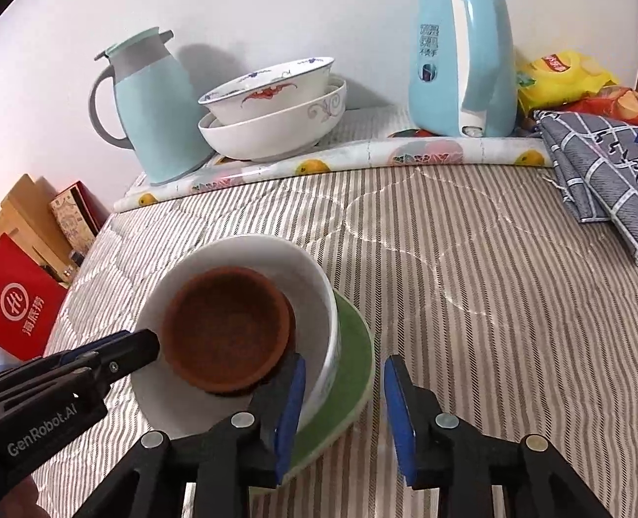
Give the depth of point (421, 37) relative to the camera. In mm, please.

268 mm

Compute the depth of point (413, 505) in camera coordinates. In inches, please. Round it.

5 in

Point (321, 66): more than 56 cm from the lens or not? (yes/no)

no

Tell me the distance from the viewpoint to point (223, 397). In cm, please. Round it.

14 cm

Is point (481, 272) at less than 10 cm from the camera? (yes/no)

no

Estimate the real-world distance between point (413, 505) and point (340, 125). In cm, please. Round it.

44 cm

